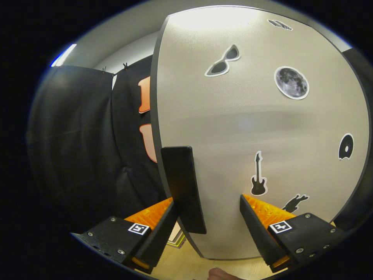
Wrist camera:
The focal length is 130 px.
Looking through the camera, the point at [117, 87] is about 901 millimetres away.
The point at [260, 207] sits 95 millimetres from the camera.
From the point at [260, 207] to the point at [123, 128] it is 1016 millimetres.
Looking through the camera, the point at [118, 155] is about 961 millimetres away.
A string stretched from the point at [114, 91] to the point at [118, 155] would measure 626 millimetres.
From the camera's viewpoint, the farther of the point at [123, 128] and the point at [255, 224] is the point at [123, 128].
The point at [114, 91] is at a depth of 919 millimetres.
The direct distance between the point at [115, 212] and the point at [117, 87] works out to 1256 millimetres.
